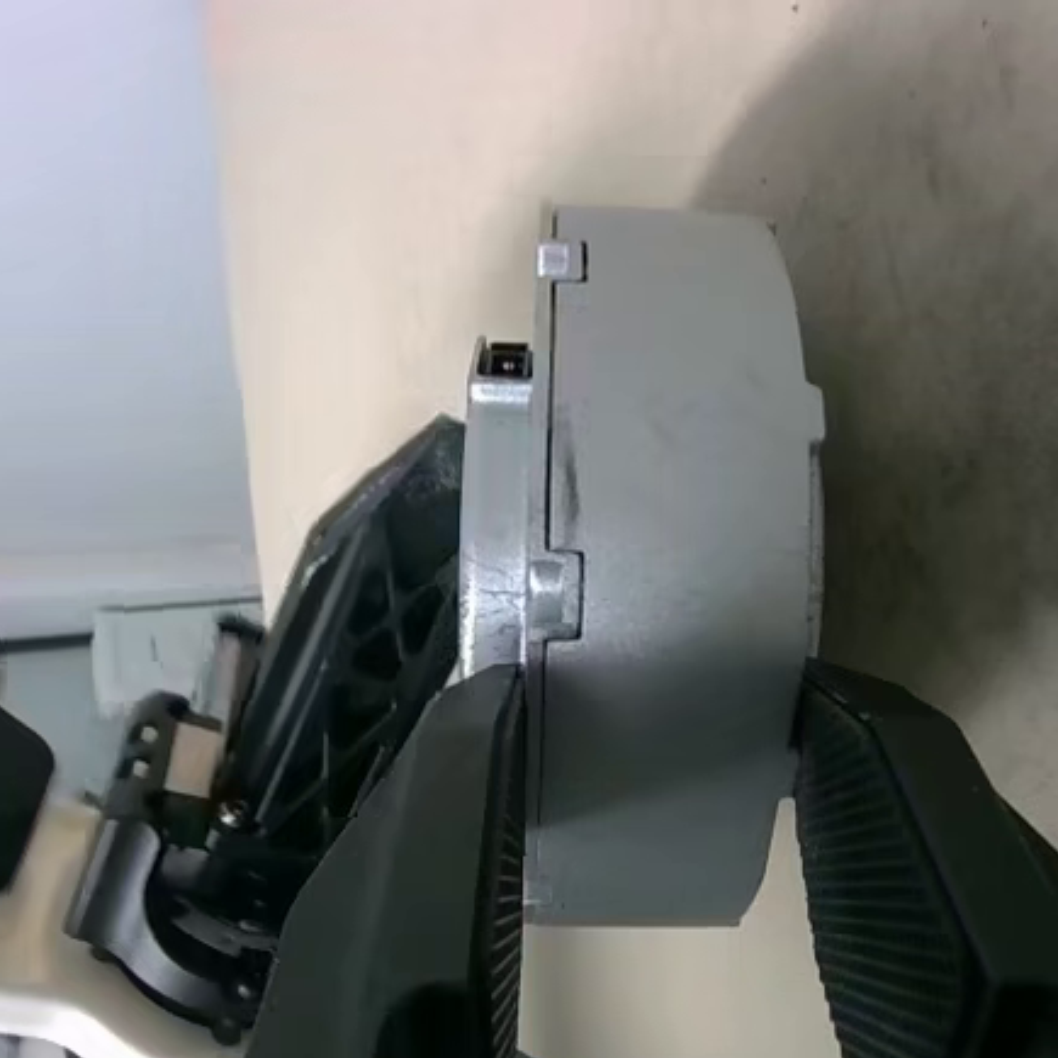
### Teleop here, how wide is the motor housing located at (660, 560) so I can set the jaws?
1.4 inches

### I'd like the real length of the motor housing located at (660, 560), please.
2.9 inches

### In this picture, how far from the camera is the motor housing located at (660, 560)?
3.4 inches

